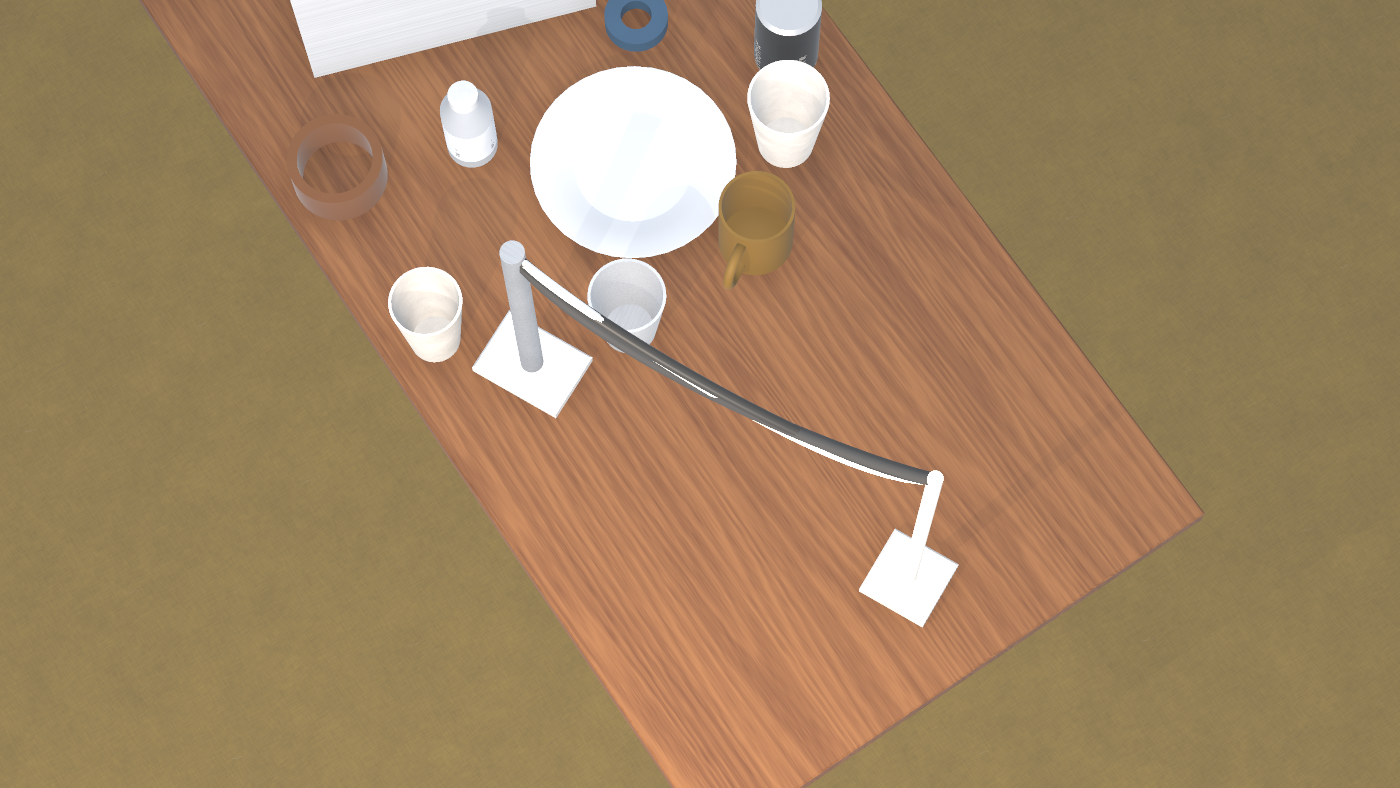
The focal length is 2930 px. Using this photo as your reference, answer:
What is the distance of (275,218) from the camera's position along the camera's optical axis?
391.8 centimetres

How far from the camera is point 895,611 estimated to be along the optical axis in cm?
284.0

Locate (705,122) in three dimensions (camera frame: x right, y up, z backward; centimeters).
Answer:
(0.6, 27.7, -298.6)

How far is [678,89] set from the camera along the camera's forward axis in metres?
2.995

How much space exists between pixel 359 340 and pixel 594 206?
967 mm

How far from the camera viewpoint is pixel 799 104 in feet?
9.732

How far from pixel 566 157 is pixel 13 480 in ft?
3.855

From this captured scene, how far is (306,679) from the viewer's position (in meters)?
3.728

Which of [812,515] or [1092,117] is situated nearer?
[812,515]

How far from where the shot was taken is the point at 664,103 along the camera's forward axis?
117.97 inches

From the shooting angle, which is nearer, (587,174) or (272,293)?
(587,174)

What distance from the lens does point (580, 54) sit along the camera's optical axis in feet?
9.920

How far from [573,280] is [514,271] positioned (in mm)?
326

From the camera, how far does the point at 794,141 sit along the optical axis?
289.4 cm

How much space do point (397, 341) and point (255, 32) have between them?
0.372 meters

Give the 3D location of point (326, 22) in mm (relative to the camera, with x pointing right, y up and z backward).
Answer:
(-370, 368, -2906)
